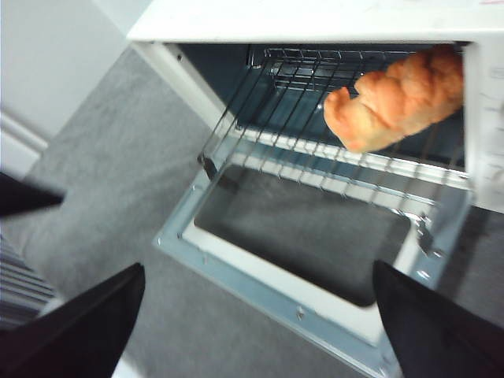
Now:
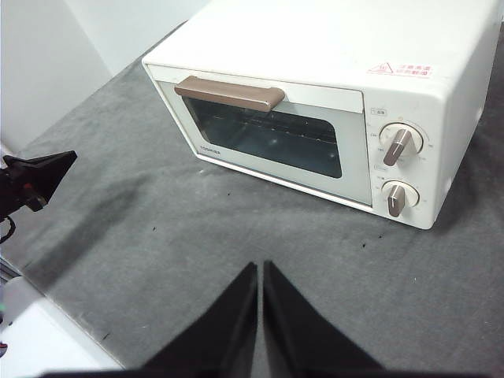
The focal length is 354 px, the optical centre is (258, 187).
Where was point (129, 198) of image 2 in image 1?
[159, 198]
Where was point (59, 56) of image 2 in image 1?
[73, 33]
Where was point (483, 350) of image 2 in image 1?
out of view
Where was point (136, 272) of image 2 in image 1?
[174, 293]
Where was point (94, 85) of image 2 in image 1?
[115, 57]
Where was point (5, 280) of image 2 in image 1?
[44, 306]
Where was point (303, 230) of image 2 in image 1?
[372, 231]
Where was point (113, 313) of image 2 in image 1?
[155, 347]
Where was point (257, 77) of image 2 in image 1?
[284, 39]
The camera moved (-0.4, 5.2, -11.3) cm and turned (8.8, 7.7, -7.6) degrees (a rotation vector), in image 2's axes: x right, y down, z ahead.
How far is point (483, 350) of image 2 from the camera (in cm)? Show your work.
In image 1: out of view, so can't triangulate
Depth ≈ 32.3 cm
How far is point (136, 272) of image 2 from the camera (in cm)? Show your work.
In image 1: (174, 293)
Lens distortion: small
With the camera's turn undone = (174, 293) rotated by (-8.8, -7.7, 7.6) degrees = (96, 345)
Shift in y = 345 - 272 = 73 px
Pixels from centre = 345 - 187 = 158 px
Depth = (focal length × move down - pixels from centre × move ahead) / shift = (354 × 5.2 - 158 × (-11.3)) / 73 = (1840.8 - (-1785.4)) / 73 = 3626.2 / 73 = 49.7 cm
